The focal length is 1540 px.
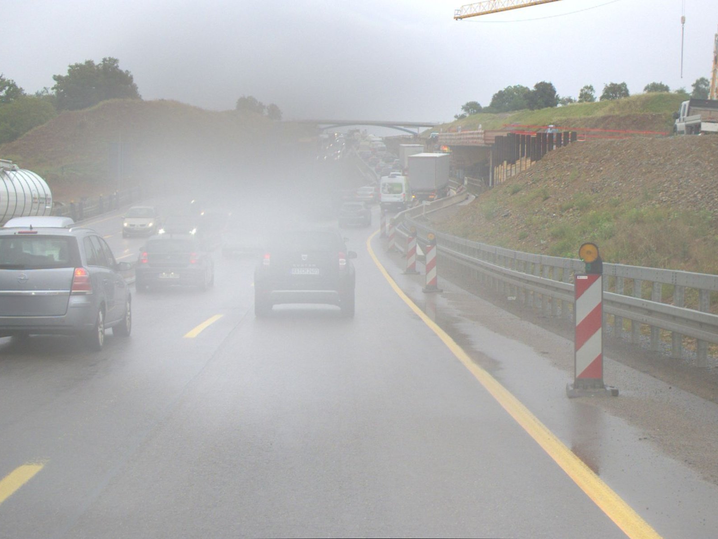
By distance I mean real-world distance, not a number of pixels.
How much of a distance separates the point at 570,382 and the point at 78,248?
6903mm

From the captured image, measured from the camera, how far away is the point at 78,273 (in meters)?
18.9

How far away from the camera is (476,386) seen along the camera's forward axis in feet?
49.6

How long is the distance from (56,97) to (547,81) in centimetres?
674

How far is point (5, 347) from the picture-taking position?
18.8 m

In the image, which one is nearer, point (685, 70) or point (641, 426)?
point (641, 426)

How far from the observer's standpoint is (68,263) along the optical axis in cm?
1878

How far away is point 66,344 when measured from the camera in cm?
1894

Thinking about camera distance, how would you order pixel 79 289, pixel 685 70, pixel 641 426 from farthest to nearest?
1. pixel 79 289
2. pixel 685 70
3. pixel 641 426

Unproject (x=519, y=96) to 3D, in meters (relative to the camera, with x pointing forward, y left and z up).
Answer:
(15.13, -1.59, 1.69)

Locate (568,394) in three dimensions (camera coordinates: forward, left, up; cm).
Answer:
(1501, -205, -121)

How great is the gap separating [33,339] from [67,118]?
2.73m

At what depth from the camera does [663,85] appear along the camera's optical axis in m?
14.8

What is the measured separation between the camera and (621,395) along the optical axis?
48.9ft

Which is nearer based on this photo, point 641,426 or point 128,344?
point 641,426

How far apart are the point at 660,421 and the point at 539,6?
417 cm

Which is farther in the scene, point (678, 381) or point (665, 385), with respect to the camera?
point (678, 381)

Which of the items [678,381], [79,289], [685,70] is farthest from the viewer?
[79,289]

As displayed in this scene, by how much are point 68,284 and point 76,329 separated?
56cm

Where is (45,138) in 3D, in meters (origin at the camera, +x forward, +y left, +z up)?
(18.77, 3.82, 1.59)

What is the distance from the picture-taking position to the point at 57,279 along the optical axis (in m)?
18.8

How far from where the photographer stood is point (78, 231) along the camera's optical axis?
18.9 m

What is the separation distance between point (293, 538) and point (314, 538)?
0.13 metres
